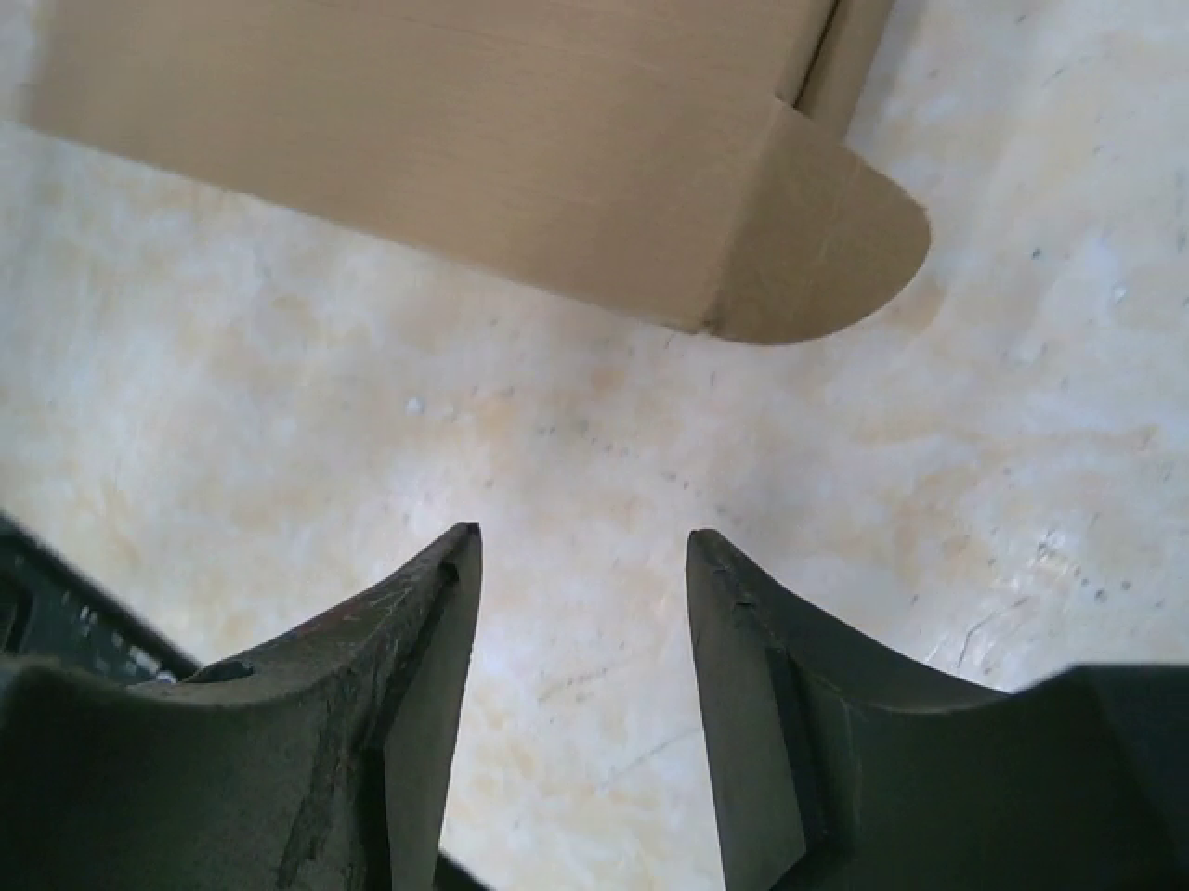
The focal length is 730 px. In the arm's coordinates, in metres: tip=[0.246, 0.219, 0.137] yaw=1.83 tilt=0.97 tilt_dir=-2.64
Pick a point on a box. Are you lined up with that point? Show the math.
Box: pixel (608, 153)
Going straight down, the gripper lands at: (693, 524)
Gap right in the picture ≈ -0.003 m
Gap up in the picture ≈ 0.097 m
Picture right, in the arm's axes = (cos(yaw), sin(yaw)) = (cos(1.83), sin(1.83)) = (-0.256, 0.967)
Picture up, in the arm's axes = (-sin(yaw), cos(yaw)) = (-0.967, -0.256)
Move = gap right × picture right + gap up × picture up = -0.003 × (-0.256, 0.967) + 0.097 × (-0.967, -0.256) = (-0.093, -0.028) m
Target = tip + move = (0.246, 0.219) + (-0.093, -0.028) = (0.153, 0.191) m
Distance to move = √((-0.093)² + (-0.028)²) = 0.097 m
Lined up (within 0.02 m)? 0.097 ≥ 0.02, so no
